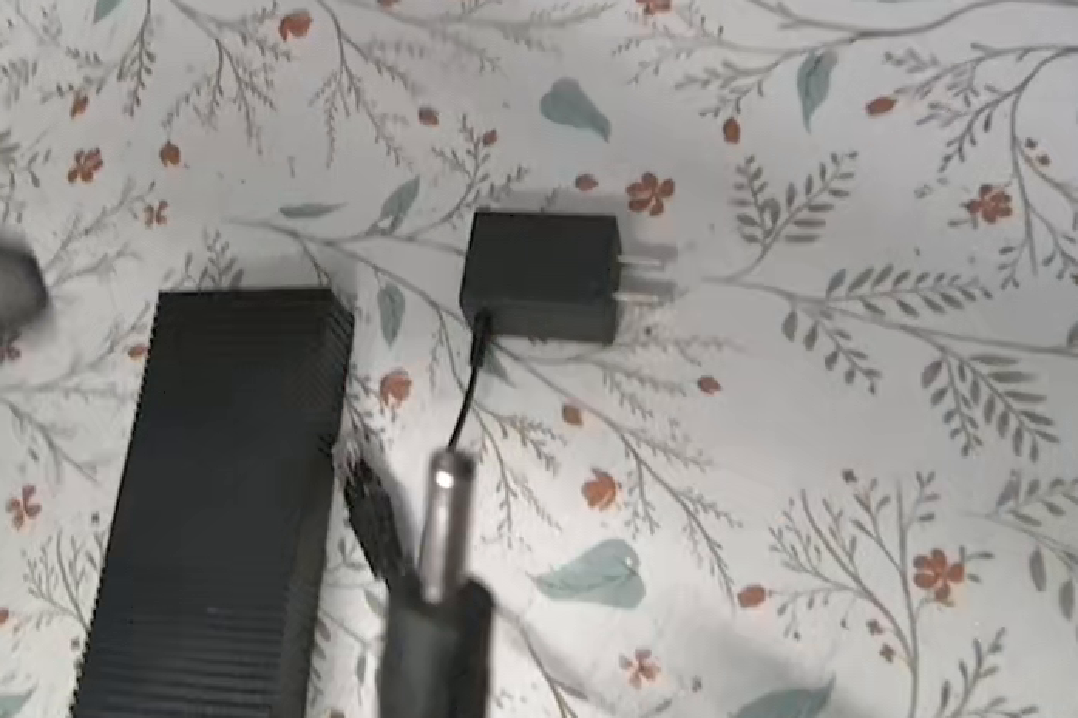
Input: Imagine walking toward the camera from a point far beyond both objects along its line of sight. Which would you reach first, the pronged adapter at <545, 277> or the plug at <434, 590>?
Output: the pronged adapter
Input: From the viewpoint of someone looking back toward the camera, is the ribbed black box at <226, 508> on their right or left?
Output: right
Input: Is it true that the pronged adapter at <545, 277> is closer to the camera than the plug at <434, 590>?
Output: no
